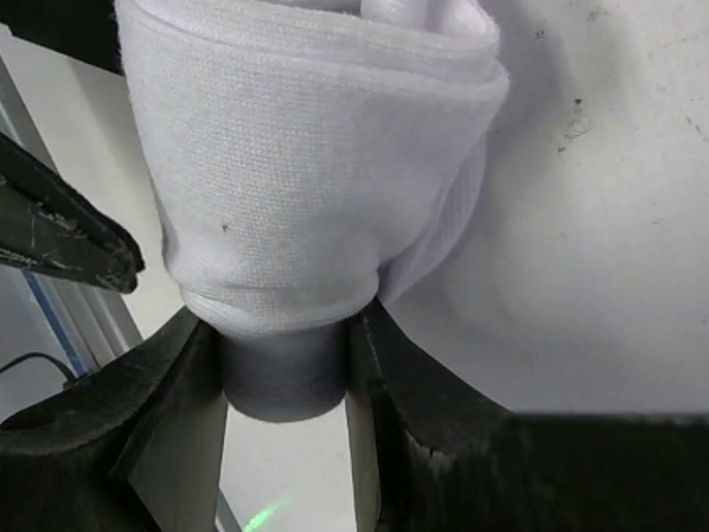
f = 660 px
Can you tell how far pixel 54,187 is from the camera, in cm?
10.1 cm
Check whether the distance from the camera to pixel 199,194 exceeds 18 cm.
no
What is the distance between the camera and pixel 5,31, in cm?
21.0 cm
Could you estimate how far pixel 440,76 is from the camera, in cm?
8.6 cm
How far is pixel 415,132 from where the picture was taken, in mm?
89 mm
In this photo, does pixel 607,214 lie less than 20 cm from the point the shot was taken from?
yes
